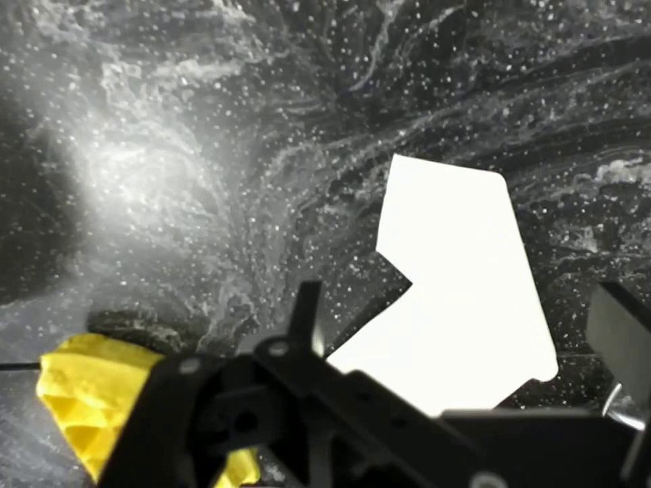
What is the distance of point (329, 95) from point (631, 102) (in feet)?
0.325

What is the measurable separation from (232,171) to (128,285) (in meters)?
0.079

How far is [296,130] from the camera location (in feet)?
0.585

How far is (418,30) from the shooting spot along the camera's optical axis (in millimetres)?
155

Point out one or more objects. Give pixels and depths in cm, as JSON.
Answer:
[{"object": "paper towel", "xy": [458, 257], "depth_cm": 19.5}]

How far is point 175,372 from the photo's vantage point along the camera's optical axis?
107 mm

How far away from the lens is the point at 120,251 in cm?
21.9

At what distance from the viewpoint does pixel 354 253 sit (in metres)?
0.201

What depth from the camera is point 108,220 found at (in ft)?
0.694

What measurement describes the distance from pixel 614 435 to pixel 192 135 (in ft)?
0.524

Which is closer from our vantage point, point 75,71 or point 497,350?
point 75,71

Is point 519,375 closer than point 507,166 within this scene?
No

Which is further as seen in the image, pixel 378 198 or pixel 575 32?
pixel 378 198

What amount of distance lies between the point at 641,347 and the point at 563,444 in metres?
0.057

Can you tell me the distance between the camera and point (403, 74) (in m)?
0.162

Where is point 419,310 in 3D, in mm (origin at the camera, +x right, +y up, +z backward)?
(40, -29, -211)

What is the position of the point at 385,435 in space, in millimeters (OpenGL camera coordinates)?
(10, -32, -81)

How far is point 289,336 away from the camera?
0.124 m
